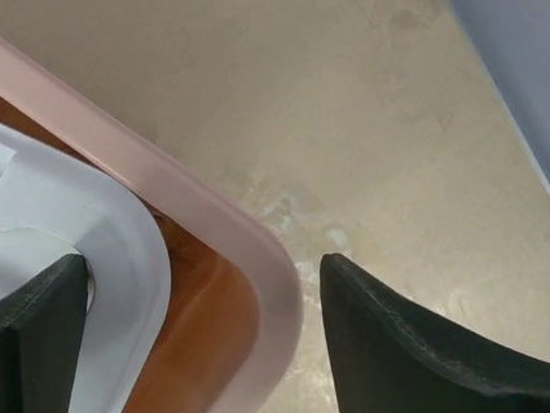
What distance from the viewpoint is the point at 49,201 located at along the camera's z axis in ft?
0.432

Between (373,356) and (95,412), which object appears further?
(95,412)

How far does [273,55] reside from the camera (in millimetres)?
294

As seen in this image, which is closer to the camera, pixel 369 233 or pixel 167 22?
pixel 167 22

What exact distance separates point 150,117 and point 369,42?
0.396 feet

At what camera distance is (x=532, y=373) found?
2.99 inches

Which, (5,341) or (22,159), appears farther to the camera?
(22,159)

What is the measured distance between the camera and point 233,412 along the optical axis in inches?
6.24

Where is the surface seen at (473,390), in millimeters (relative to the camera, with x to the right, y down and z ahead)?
(22, 21, 67)

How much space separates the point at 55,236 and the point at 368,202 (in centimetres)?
20.2

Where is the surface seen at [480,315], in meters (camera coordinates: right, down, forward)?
(0.111, 0.059, 0.322)

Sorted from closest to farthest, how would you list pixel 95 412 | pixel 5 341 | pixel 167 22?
pixel 5 341
pixel 95 412
pixel 167 22

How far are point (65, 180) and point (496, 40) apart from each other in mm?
259

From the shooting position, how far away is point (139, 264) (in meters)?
0.137

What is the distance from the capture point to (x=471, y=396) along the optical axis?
6.7cm

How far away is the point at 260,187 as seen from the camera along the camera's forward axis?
29.9cm

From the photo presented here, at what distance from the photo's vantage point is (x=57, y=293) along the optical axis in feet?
0.371

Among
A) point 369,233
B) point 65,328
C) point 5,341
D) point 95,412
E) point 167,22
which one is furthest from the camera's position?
point 369,233

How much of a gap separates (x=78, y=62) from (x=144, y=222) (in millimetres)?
176

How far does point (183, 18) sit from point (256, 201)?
0.102m

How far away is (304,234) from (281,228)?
1.3 cm

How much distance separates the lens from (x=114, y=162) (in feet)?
0.482

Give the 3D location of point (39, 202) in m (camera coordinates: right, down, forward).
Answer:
(-0.058, -0.001, 0.131)
